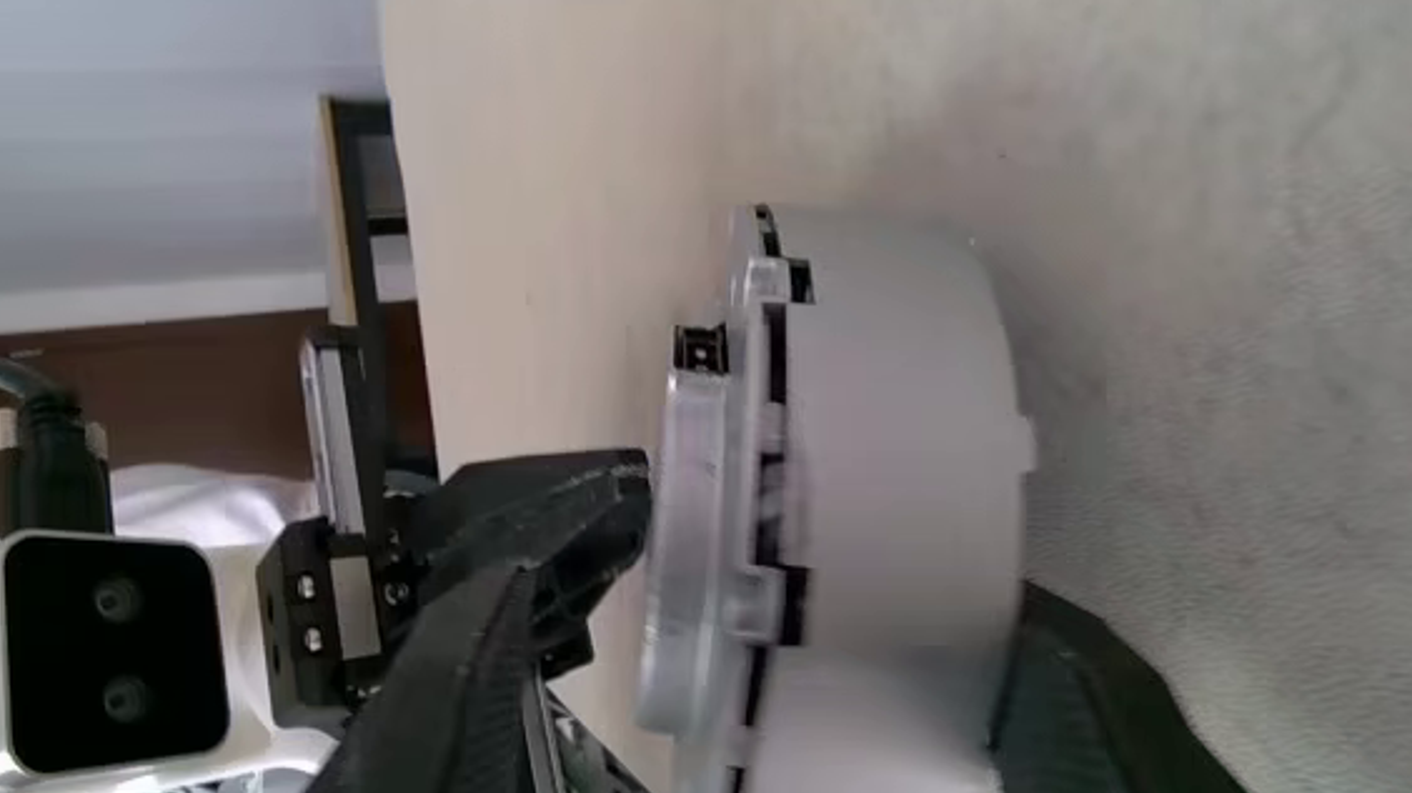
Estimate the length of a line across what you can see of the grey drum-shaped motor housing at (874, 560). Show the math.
Real size ≈ 3.3 cm
Opposite edges: (651, 537), (1019, 575)
Apparent size = sqrt((1019 - 651)^2 + (575 - 537)^2) = 370 px
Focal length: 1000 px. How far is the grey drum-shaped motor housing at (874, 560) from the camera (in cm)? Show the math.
Distance from the camera = focal length * real size / apparent size = 1000 * 3.3 / 370 = 8.9 cm
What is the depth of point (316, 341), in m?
0.20
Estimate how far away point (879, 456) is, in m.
0.09
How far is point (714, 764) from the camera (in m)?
0.09
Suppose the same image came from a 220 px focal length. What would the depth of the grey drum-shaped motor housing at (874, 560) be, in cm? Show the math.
Distance from the camera = focal length * real size / apparent size = 220 * 3.3 / 370 = 2.0 cm
